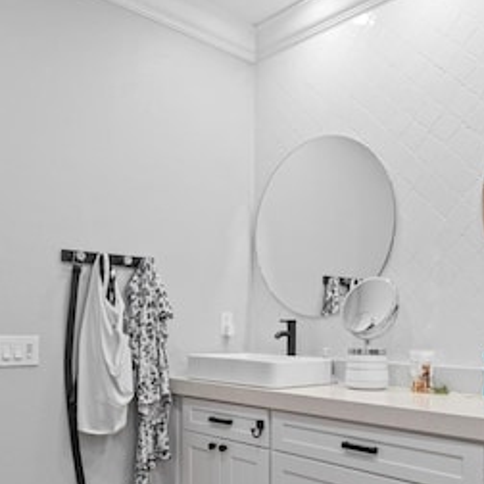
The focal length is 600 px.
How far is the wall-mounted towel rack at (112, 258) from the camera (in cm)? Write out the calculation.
Edge pixels: (60, 256), (141, 263)
Physical size ≈ 35.8 cm
Apparent size = √((141 − 60)² + (263 − 256)²) = 81 px
Depth = focal length × physical size ÷ apparent size = 600 × 35.8 ÷ 81 = 265.2 cm
